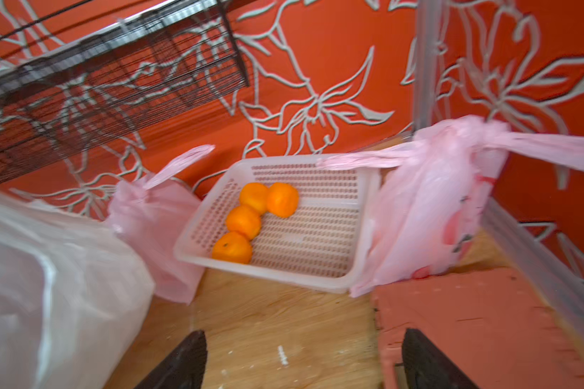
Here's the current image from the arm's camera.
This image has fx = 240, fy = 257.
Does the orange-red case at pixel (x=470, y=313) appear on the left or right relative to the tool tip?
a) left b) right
b
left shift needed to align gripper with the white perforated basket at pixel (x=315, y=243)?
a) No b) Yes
a
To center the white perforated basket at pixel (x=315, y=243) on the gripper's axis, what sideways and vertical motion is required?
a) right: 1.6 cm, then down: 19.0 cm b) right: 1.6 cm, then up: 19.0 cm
a
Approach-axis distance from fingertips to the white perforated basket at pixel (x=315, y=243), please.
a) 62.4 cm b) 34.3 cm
b
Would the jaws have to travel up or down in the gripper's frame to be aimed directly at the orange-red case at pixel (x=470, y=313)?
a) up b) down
b
